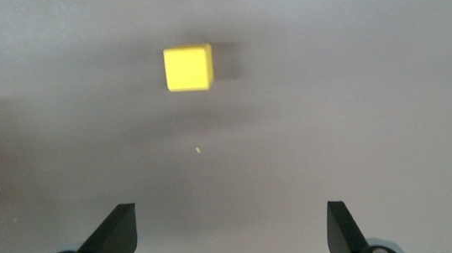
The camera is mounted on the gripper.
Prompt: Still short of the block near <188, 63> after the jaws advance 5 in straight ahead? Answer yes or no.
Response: yes

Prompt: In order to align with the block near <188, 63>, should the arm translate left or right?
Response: left

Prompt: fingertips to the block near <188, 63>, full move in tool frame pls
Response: 2.4 in left, 2.6 in up and 8.7 in forward

